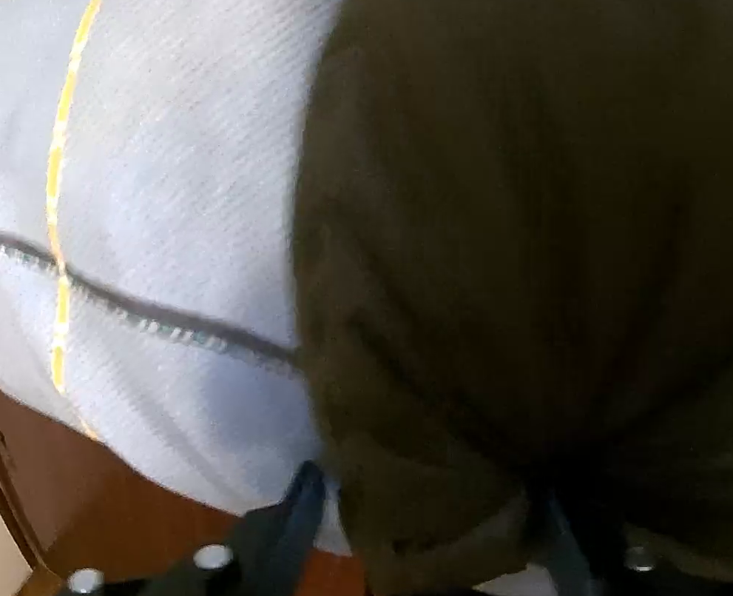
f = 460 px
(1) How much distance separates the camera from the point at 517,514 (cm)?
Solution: 9.4 centimeters
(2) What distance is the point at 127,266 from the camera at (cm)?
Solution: 10.4 centimeters
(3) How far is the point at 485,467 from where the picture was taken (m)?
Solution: 0.093 meters
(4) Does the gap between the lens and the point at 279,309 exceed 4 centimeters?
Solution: yes
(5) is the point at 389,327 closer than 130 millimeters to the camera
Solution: yes
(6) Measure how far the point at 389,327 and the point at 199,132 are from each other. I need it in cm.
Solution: 5.5 centimeters
